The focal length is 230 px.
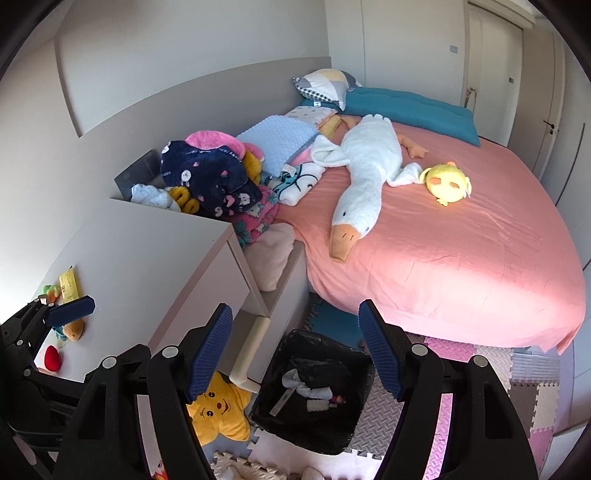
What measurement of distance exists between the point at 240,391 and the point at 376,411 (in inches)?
21.77

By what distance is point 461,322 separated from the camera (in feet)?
2.209

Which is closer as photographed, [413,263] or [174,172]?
[174,172]

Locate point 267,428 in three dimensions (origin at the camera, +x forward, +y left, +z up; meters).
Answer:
(0.532, 0.083, -0.551)

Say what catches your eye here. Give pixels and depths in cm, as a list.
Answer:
- bin (314, 428): 61.9 cm
- pink bed (462, 258): 58.6 cm

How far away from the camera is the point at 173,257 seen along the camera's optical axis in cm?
31.0

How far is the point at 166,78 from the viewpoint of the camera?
522mm

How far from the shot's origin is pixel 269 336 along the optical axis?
24.31 inches

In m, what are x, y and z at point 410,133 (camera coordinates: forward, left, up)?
(1.219, -0.765, 0.764)

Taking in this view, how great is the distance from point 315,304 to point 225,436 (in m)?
0.739

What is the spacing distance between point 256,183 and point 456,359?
112.0 cm

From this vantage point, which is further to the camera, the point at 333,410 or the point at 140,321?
the point at 333,410

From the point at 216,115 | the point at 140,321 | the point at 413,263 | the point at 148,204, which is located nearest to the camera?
the point at 140,321

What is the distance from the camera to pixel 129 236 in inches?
14.13

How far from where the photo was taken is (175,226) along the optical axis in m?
0.356

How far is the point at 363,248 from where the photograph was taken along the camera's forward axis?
26.63 inches

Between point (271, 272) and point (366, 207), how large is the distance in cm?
33.3

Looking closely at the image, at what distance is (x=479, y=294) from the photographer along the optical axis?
56.2 centimetres
